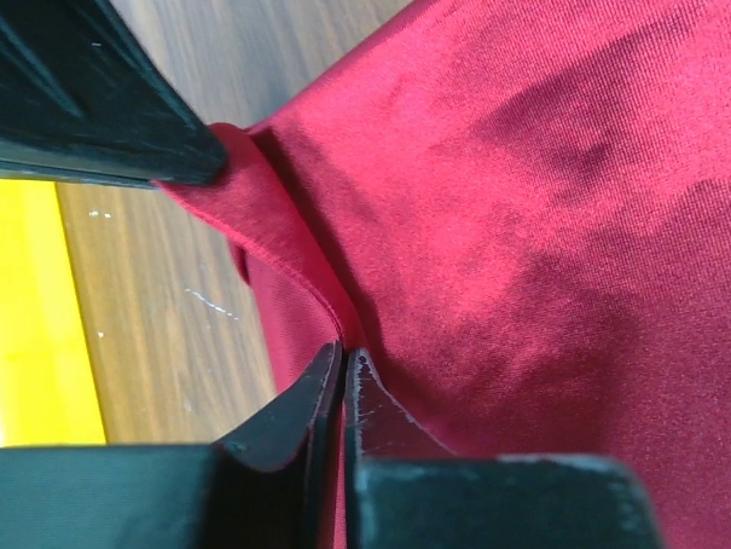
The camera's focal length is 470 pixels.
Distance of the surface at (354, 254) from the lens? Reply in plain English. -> The camera is separated from the surface at (354, 254) by 153 mm.
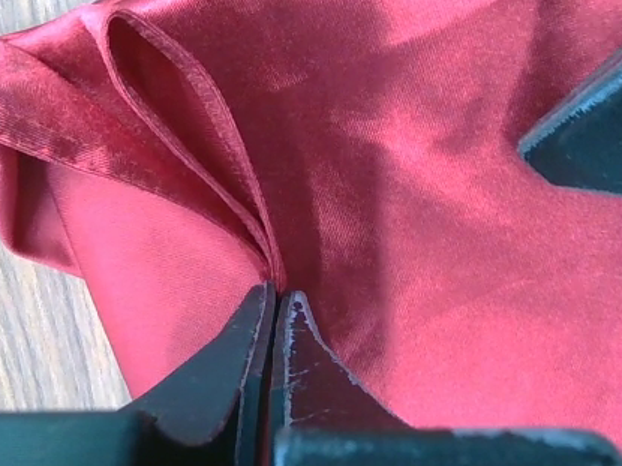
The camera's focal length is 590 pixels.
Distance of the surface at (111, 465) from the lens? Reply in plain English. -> The camera is separated from the surface at (111, 465) by 33 mm.
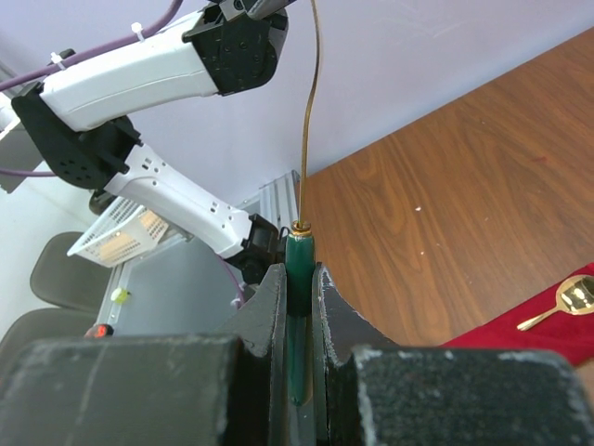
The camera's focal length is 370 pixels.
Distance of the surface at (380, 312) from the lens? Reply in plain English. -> The camera is separated from the surface at (380, 312) by 532 mm.
